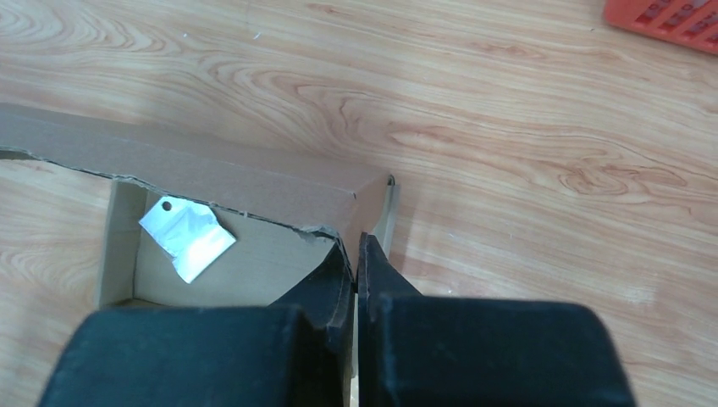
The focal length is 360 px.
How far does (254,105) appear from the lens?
29.2 cm

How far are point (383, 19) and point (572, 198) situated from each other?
19.4 centimetres

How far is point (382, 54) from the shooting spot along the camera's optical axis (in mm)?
281

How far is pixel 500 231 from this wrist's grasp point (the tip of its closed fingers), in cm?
15.7

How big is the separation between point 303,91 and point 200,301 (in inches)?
7.28

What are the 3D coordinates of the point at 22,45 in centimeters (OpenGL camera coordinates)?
(-30.1, 14.1, -32.5)

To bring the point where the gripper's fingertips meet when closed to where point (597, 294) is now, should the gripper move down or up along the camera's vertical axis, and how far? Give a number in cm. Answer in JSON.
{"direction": "down", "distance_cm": 4.6}

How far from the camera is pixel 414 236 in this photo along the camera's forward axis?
268 mm

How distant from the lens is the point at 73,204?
308mm

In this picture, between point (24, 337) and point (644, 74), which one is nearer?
point (644, 74)

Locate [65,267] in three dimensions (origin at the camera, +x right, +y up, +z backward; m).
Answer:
(-0.245, -0.056, -0.304)

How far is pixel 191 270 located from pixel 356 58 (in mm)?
209

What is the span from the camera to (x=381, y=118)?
27.8cm

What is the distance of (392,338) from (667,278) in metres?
0.30

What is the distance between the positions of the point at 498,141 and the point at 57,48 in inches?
15.17

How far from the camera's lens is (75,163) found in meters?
0.12

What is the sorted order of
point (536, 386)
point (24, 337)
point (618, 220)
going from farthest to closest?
point (24, 337) → point (618, 220) → point (536, 386)

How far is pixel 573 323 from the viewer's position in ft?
0.11

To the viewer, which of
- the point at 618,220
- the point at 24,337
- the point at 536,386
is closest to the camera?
the point at 536,386

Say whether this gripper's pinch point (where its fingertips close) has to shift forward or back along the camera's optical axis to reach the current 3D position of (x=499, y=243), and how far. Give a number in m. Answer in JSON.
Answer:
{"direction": "forward", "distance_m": 0.111}

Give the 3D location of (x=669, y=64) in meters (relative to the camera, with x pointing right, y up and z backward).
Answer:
(0.221, 0.096, -0.253)

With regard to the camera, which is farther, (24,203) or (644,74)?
(24,203)

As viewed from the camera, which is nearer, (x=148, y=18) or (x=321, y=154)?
(x=321, y=154)

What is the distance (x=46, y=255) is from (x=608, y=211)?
1.466ft

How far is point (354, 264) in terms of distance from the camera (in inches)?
4.25

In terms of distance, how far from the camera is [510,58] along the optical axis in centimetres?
26.8

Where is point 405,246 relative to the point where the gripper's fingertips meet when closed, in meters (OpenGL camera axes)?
(0.043, -0.015, -0.119)
